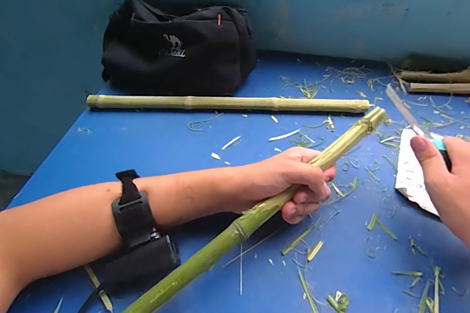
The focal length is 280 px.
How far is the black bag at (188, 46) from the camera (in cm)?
50.7
